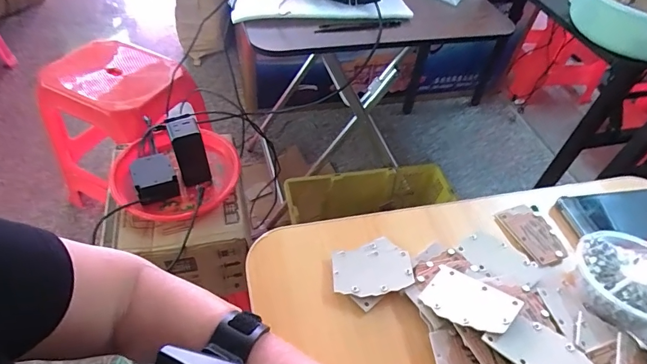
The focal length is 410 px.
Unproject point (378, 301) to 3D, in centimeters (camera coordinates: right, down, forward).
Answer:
(5.7, 12.4, 42.9)

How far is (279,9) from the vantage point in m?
0.862

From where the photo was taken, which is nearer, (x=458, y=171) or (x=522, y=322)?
(x=522, y=322)

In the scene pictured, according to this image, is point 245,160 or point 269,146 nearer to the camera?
point 269,146

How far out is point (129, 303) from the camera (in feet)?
1.127

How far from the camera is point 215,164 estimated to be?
0.877 meters

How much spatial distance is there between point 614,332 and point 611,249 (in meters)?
0.082

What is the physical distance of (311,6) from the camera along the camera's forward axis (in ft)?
2.872

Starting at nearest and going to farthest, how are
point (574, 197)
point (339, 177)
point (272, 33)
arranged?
point (574, 197) → point (272, 33) → point (339, 177)

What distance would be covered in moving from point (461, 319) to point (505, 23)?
0.772 metres

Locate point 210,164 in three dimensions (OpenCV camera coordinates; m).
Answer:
(-0.238, -0.038, 0.874)

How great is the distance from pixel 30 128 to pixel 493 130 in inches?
74.62

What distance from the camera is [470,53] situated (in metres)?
1.669

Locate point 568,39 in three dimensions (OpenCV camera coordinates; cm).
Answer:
(93.5, -54.5, 157.4)

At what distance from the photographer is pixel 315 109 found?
1.754 meters

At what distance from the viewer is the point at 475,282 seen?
0.422 meters

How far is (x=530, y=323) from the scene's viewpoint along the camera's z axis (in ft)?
1.270

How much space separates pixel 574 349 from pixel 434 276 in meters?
0.137

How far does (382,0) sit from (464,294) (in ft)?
2.197

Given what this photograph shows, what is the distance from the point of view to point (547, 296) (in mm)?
421

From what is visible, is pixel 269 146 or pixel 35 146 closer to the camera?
pixel 269 146

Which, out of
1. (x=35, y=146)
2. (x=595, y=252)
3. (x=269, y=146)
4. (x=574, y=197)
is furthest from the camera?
(x=35, y=146)

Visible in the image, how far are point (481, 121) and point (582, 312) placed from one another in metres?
1.515
